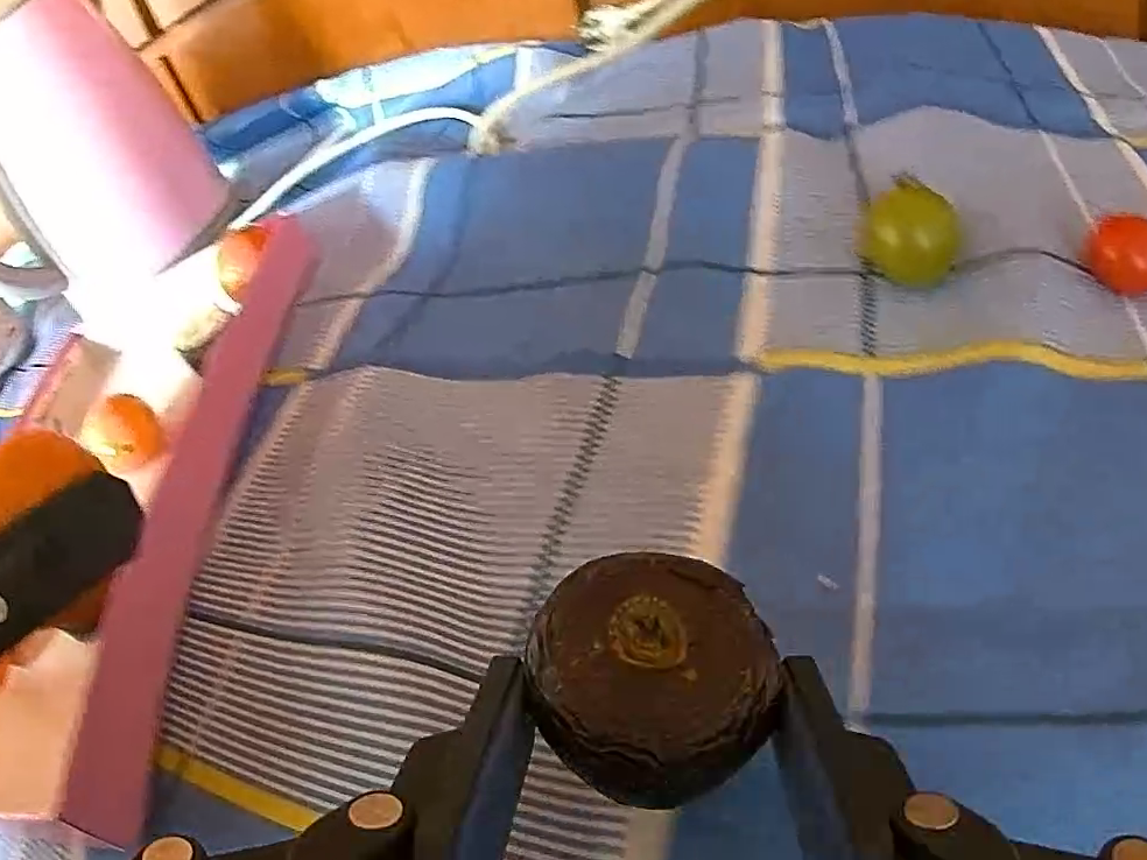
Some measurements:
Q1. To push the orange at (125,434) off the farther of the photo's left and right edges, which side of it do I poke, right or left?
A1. left

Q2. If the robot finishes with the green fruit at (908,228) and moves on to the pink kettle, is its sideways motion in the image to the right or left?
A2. left

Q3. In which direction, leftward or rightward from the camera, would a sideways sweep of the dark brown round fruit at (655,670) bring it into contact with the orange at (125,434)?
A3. leftward

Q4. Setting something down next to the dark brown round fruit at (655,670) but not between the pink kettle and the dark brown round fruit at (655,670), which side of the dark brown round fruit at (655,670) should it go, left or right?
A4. right

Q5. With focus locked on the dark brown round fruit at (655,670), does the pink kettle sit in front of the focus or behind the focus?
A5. behind the focus

